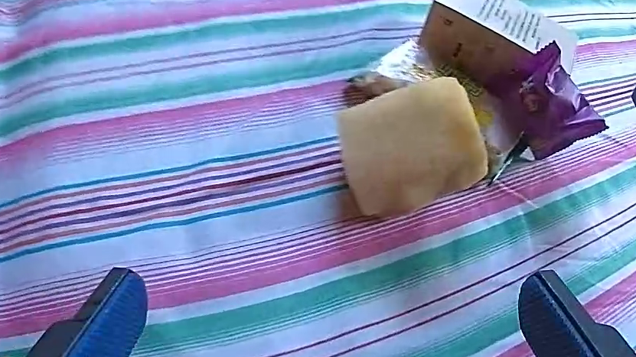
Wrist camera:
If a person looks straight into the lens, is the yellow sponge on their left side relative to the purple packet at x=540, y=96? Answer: no
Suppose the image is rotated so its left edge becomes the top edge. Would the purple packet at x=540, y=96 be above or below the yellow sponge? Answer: below
